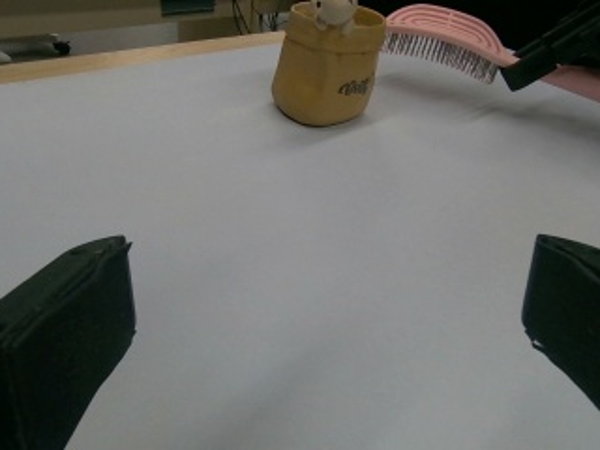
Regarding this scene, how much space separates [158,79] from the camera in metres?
0.364

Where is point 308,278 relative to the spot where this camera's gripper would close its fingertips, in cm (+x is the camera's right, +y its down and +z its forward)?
(-0.1, 2.0, 9.3)

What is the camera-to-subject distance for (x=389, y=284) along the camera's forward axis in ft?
0.697

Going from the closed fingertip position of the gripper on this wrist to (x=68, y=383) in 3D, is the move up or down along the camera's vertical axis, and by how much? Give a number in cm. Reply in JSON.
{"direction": "down", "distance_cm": 1.9}

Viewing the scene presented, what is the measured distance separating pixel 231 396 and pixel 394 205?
161 millimetres

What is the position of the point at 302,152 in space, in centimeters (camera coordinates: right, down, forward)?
(0.2, -5.3, 30.0)

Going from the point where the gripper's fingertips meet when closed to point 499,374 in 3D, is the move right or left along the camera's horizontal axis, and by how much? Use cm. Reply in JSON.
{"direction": "right", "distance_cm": 8.2}

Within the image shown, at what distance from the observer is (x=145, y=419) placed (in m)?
0.144

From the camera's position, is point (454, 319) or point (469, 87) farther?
point (469, 87)

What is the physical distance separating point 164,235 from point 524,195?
24.9cm

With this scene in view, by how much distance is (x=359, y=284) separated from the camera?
0.687 feet

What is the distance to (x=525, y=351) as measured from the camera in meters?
0.192

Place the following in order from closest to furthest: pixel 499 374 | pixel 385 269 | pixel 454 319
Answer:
1. pixel 499 374
2. pixel 454 319
3. pixel 385 269

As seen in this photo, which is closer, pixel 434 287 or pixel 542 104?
pixel 434 287

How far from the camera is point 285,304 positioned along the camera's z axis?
7.59 inches

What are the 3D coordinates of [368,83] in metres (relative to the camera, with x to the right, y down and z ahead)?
(0.055, -0.115, 0.331)

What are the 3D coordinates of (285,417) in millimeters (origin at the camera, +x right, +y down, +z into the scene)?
(-5, 72, 152)

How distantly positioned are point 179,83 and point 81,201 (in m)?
0.179

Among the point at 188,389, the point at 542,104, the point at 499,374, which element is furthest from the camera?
the point at 542,104

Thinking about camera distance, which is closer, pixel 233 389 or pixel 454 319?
pixel 233 389

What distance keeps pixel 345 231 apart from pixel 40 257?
0.161 metres

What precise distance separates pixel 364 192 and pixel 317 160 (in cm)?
4.5

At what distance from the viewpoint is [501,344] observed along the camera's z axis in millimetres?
194

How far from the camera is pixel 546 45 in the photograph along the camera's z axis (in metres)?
0.366

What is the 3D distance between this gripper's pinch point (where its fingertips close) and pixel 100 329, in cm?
5.9

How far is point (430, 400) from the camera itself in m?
0.166

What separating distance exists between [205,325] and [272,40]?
471 millimetres
